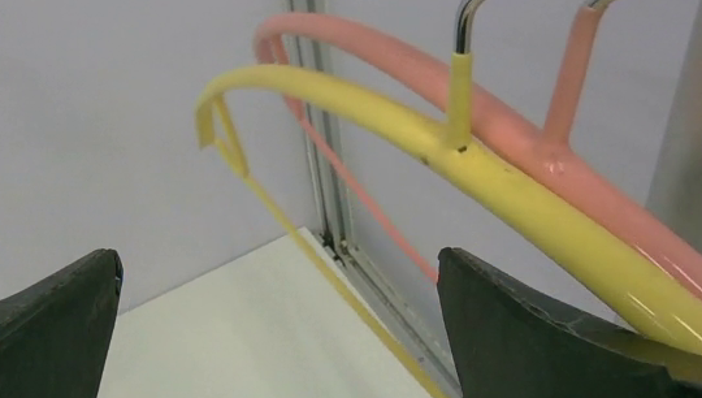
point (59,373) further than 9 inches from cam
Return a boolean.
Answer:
false
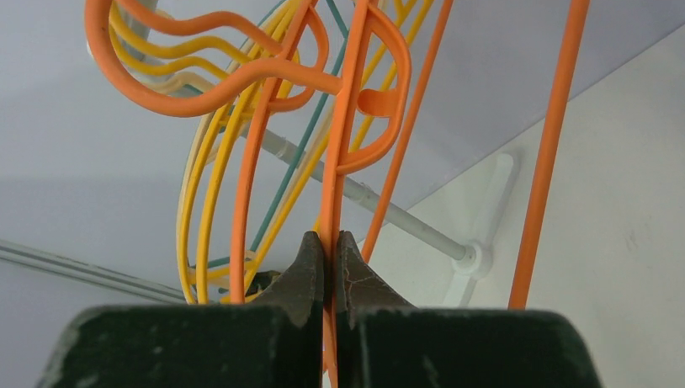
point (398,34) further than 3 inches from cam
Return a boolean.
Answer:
true
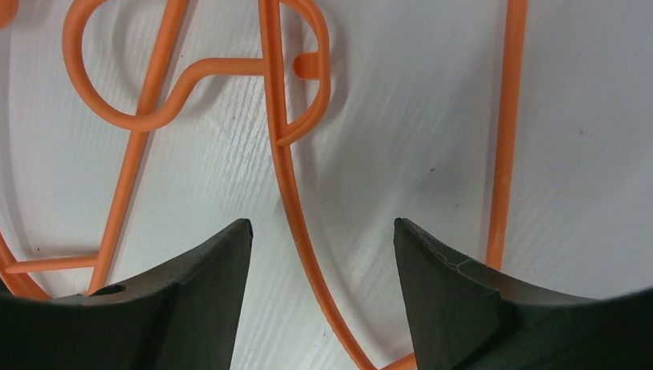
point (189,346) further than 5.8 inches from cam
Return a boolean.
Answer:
false
